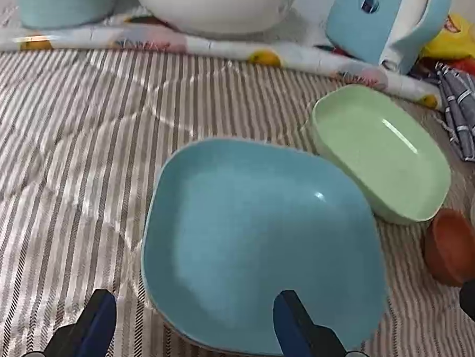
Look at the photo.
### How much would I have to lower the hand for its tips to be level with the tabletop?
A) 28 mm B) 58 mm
B)

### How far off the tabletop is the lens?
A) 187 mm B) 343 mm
A)

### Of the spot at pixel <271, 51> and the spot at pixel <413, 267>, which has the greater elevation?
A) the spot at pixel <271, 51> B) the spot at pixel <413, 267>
A)

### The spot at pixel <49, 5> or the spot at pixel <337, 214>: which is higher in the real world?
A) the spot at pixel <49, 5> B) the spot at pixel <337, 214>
A)

